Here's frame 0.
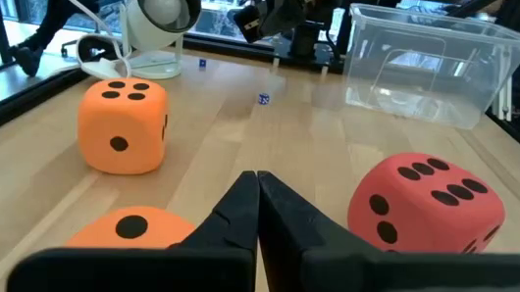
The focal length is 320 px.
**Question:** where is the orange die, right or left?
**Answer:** Left.

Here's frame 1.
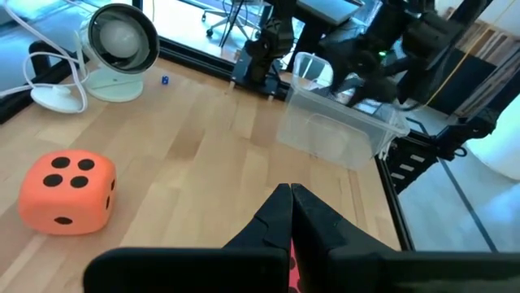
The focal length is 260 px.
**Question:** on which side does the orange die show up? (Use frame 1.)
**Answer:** Left.

